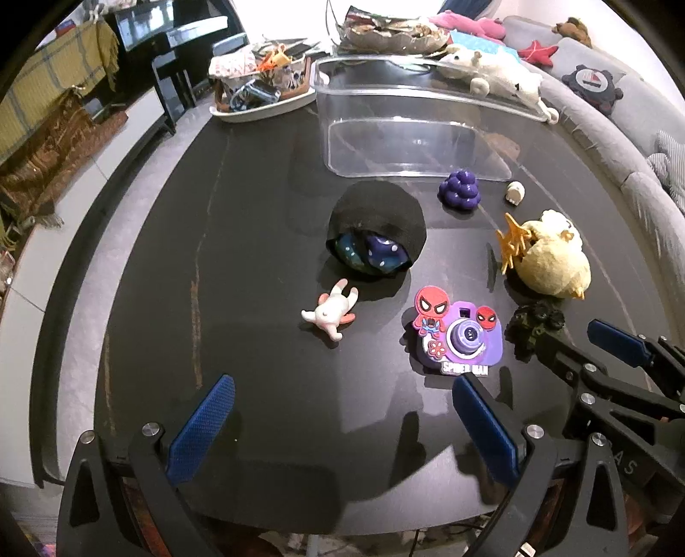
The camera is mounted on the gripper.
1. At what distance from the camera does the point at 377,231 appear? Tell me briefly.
I'd say 15.1 cm.
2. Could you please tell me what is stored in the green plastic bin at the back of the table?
The plastic bin is actually clear rather than green, and it looks empty.
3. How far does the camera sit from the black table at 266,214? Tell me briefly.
Looks like 23.8 cm.
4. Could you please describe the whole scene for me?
A dark table in what looks like a living room holds several small toys, a clear plastic bin and a basket of odds and ends. Black gripper fingers with blue pads reach in from the bottom and right edges. A grey sofa with soft toys on it curves along the right side, and a white cabinet stands on the left.
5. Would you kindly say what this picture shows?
It shows robotic grippers reaching over a dark table scattered with small toys, with a sofa in the background.
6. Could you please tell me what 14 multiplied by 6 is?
14 multiplied by 6 is 84.
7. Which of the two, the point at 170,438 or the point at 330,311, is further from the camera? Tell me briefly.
The point at 330,311, I'd say.
